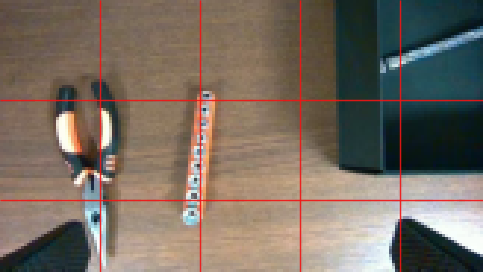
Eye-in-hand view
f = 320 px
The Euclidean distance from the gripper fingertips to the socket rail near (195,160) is 19 centimetres.
